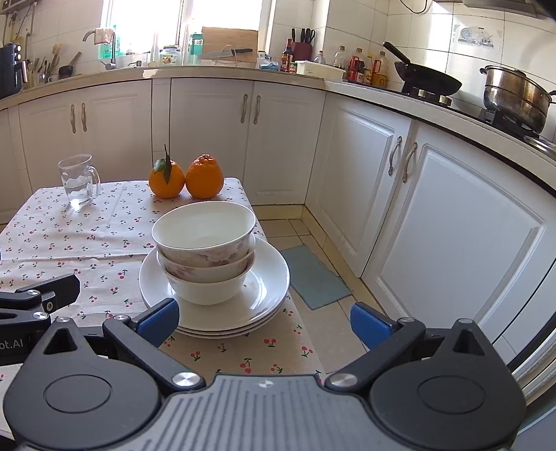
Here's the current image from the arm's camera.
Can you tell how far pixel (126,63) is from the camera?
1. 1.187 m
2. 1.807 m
1. 1.187 m
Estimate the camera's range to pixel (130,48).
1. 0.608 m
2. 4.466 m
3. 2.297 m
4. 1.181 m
4. 1.181 m
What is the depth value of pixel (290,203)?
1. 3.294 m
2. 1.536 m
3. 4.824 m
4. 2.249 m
2. 1.536 m
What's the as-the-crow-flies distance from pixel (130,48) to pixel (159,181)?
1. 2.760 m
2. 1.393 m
2. 1.393 m
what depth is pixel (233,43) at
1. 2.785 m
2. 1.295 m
2. 1.295 m
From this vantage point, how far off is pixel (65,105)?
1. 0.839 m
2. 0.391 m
1. 0.839 m
